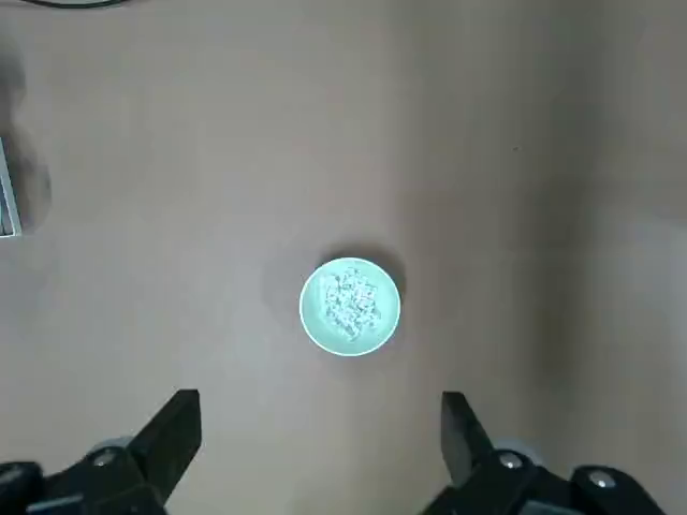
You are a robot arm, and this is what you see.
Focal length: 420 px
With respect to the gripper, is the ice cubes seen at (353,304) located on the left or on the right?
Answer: Right
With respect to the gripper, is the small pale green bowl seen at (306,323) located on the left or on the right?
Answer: Left
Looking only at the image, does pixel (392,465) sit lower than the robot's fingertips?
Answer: Yes
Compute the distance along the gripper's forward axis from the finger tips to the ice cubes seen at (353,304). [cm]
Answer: 43.6 centimeters
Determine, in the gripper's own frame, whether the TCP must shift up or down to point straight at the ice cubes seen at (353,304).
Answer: Down
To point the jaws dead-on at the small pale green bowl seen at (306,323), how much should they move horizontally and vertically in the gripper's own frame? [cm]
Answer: Left: 5.2 centimeters and down: 8.3 centimeters
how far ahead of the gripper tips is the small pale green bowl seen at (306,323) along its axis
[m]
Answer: 0.405 meters
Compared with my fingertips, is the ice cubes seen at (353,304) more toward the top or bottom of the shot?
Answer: Top
